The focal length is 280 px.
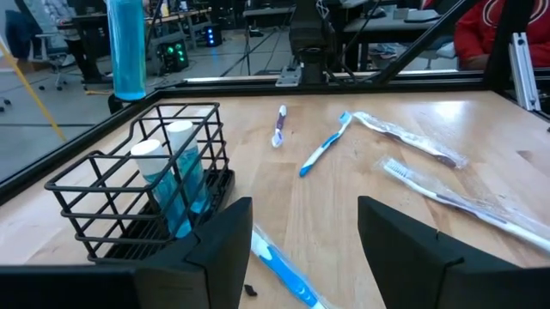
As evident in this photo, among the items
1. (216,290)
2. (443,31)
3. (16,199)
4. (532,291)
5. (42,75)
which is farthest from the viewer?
(42,75)

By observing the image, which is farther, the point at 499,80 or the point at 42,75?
the point at 42,75

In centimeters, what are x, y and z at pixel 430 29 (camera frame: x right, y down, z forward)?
(29.7, -24.7, 53.3)

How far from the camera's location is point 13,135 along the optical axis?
2.782 metres

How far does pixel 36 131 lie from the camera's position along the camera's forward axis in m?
2.801

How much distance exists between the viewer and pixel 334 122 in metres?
0.476

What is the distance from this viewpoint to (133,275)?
3.5 centimetres

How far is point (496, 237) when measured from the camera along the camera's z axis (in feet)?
0.788

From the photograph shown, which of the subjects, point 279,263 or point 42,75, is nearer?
point 279,263

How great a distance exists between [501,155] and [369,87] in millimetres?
297

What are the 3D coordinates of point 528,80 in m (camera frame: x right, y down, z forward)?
(0.434, -0.133, 0.476)

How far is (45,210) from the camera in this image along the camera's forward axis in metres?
0.320

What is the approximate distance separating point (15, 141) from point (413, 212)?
140.63 inches

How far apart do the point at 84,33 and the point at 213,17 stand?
1.859 metres

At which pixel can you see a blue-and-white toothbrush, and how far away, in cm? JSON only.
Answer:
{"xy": [322, 150], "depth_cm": 38.4}

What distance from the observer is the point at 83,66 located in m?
3.673

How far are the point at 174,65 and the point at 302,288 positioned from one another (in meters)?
4.526

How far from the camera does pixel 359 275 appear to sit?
218mm
